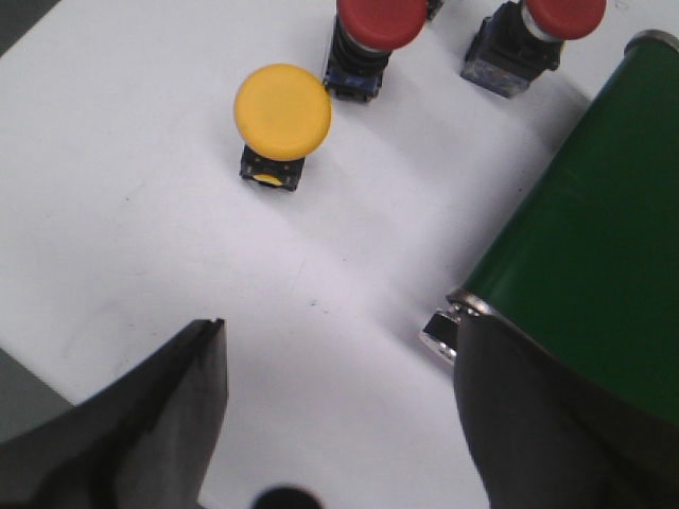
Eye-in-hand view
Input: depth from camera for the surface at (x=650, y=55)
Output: From the viewpoint of this photo, the surface at (x=650, y=55) is 24.2 cm away.
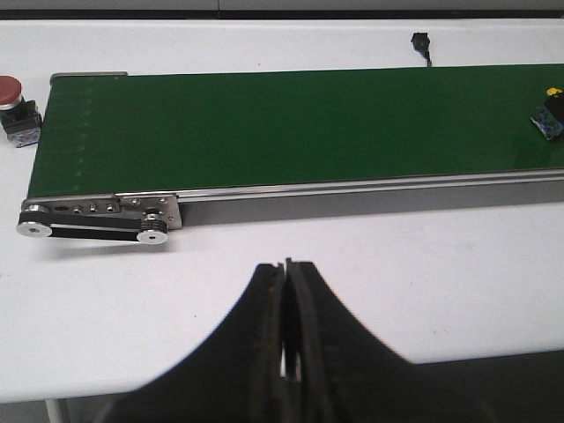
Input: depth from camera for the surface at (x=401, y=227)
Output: From the viewpoint of this photo, the surface at (x=401, y=227) is 46.6 cm away.
